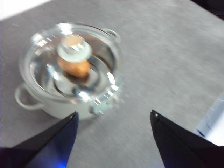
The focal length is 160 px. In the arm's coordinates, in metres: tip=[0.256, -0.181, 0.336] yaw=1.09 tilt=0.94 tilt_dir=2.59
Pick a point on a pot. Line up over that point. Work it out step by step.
Pot: pixel (67, 106)
Going straight down, the gripper lands at: (103, 165)
Gap right in the image ~ -0.090 m
Gap up in the image ~ 0.108 m
Image right, in the arm's axes = (cos(yaw), sin(yaw)) = (cos(1.09), sin(1.09)) = (0.462, 0.887)
Image up, in the arm's axes = (-sin(yaw), cos(yaw)) = (-0.887, 0.462)
Move = gap right * image right + gap up * image up = -0.090 * (0.462, 0.887) + 0.108 * (-0.887, 0.462) = (-0.137, -0.030) m
Goal = tip + move = (0.256, -0.181) + (-0.137, -0.030) = (0.119, -0.211) m
Distance to move = sqrt((-0.137)**2 + (-0.030)**2) = 0.140 m
Lined up to begin with (within 0.02 m)? 0.140 >= 0.02, so no
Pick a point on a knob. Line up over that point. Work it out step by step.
Knob: pixel (74, 49)
Going straight down, the gripper lands at: (103, 165)
Gap right in the image ~ -0.075 m
Gap up in the image ~ 0.206 m
Image right, in the arm's axes = (cos(yaw), sin(yaw)) = (cos(1.09), sin(1.09)) = (0.462, 0.887)
Image up, in the arm's axes = (-sin(yaw), cos(yaw)) = (-0.887, 0.462)
Move = gap right * image right + gap up * image up = -0.075 * (0.462, 0.887) + 0.206 * (-0.887, 0.462) = (-0.217, 0.029) m
Goal = tip + move = (0.256, -0.181) + (-0.217, 0.029) = (0.039, -0.152) m
Distance to move = sqrt((-0.217)**2 + 0.029**2) = 0.219 m
Lined up to begin with (within 0.02 m)? 0.219 >= 0.02, so no
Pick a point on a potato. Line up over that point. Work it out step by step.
Potato: pixel (74, 67)
Going straight down, the gripper lands at: (103, 165)
Gap right in the image ~ -0.088 m
Gap up in the image ~ 0.221 m
Image right, in the arm's axes = (cos(yaw), sin(yaw)) = (cos(1.09), sin(1.09)) = (0.462, 0.887)
Image up, in the arm's axes = (-sin(yaw), cos(yaw)) = (-0.887, 0.462)
Move = gap right * image right + gap up * image up = -0.088 * (0.462, 0.887) + 0.221 * (-0.887, 0.462) = (-0.237, 0.024) m
Goal = tip + move = (0.256, -0.181) + (-0.237, 0.024) = (0.019, -0.157) m
Distance to move = sqrt((-0.237)**2 + 0.024**2) = 0.238 m
Lined up to begin with (within 0.02 m)? 0.238 >= 0.02, so no
